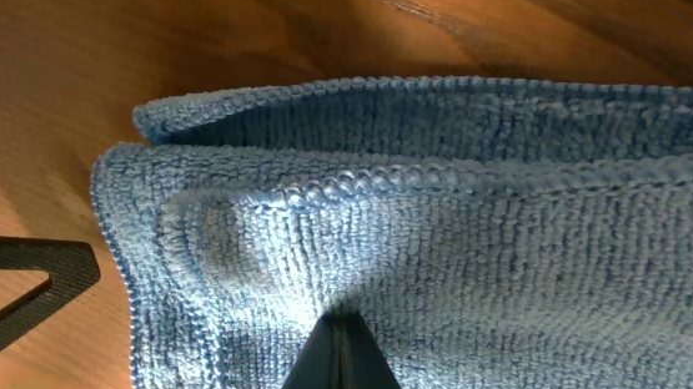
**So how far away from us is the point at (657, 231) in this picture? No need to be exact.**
The point at (657, 231) is at a depth of 8 centimeters.

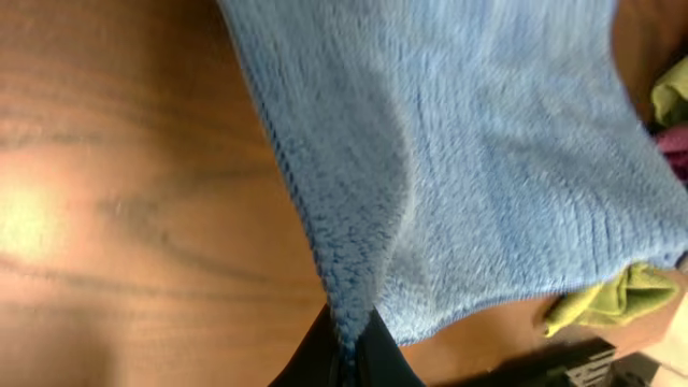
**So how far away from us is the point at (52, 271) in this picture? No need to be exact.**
The point at (52, 271) is at a depth of 15 centimeters.

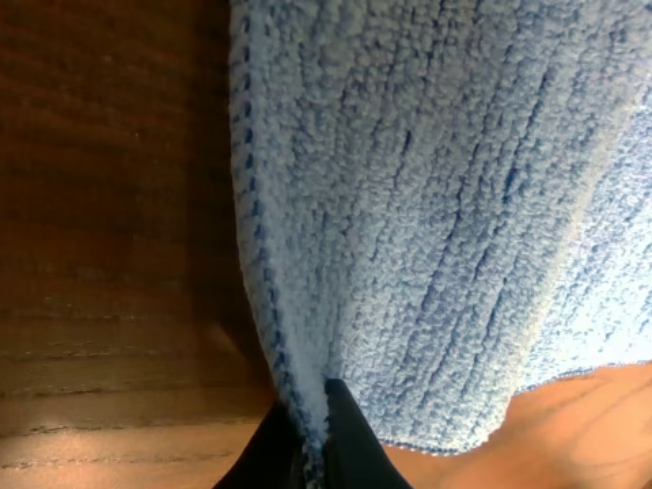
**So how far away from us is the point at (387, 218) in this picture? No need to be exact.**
The point at (387, 218) is at a depth of 9 centimeters.

